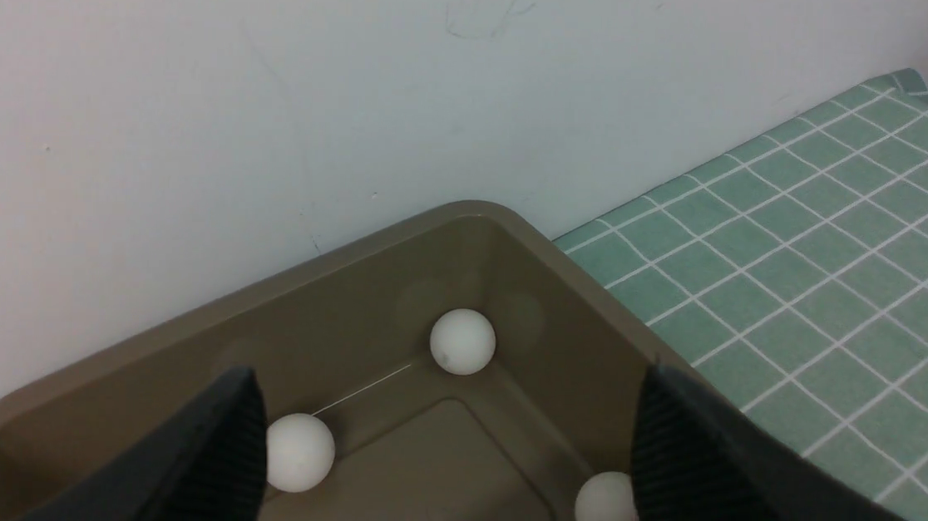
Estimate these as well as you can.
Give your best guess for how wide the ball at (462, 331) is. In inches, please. 1.6
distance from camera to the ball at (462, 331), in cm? 45.5
